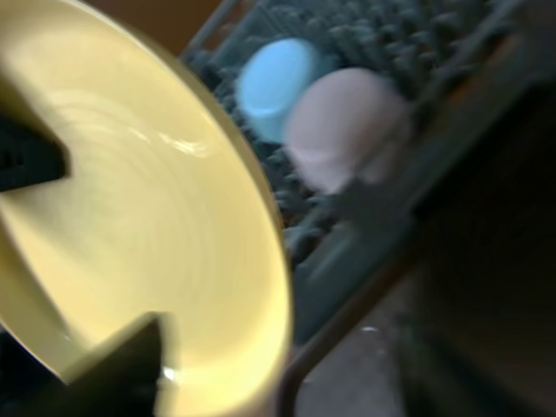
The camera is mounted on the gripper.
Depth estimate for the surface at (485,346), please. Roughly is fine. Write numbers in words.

twenty-six centimetres

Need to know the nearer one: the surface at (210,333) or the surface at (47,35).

the surface at (47,35)

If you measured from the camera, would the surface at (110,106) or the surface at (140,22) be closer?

the surface at (110,106)

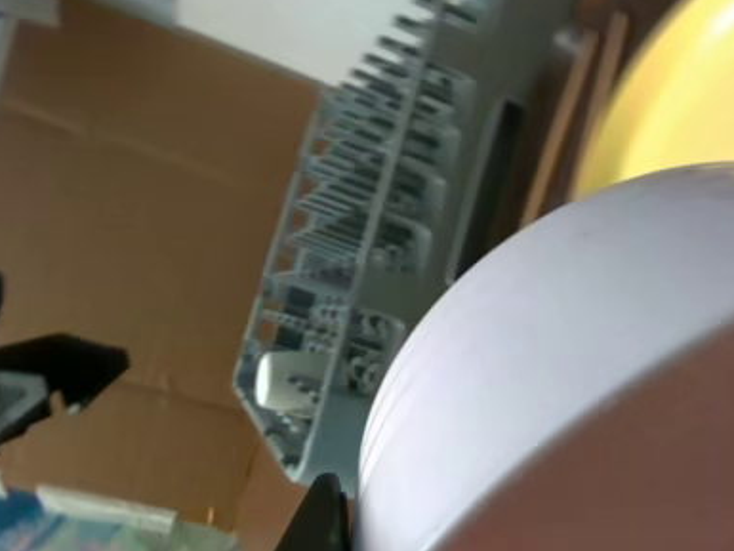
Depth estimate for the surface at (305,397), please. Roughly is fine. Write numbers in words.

sixty-two centimetres

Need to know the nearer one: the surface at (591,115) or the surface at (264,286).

the surface at (591,115)

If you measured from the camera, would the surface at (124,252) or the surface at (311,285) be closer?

the surface at (311,285)

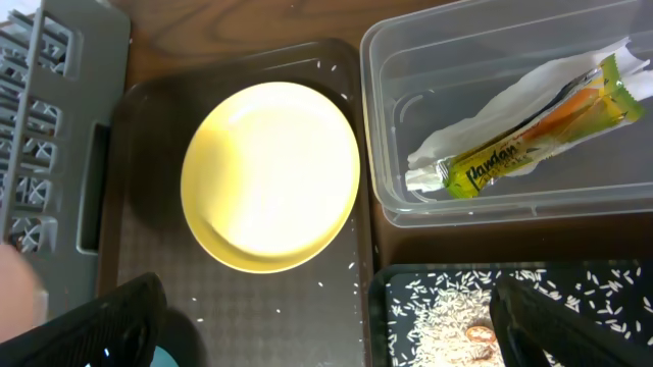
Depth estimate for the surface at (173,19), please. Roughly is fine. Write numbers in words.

forty-two centimetres

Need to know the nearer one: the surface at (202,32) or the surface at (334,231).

the surface at (334,231)

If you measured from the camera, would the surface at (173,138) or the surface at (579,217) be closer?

the surface at (579,217)

